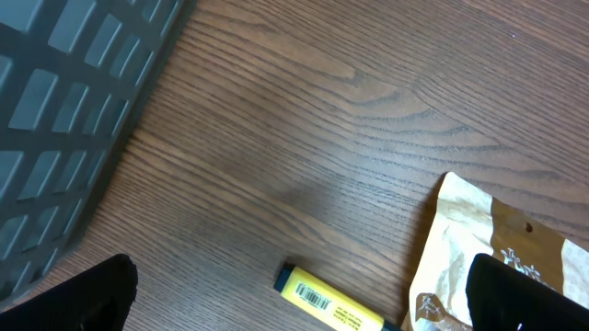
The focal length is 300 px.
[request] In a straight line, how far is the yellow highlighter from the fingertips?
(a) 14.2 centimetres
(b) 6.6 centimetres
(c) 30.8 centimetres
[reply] (a)
